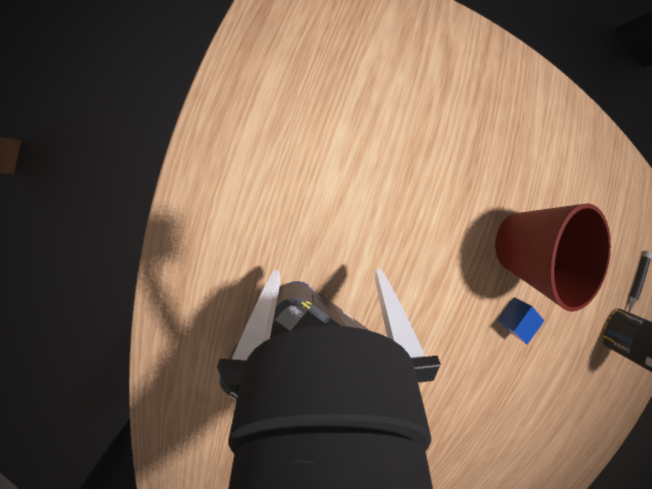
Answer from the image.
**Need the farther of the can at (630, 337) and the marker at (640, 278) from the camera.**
the marker

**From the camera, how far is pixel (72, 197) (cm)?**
about 97.5 cm

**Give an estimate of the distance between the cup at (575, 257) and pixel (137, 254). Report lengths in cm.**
about 129.3 cm

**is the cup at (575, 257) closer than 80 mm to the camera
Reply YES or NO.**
NO

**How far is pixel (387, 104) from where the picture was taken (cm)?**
about 19.6 cm

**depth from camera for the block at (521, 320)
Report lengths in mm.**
about 202 mm

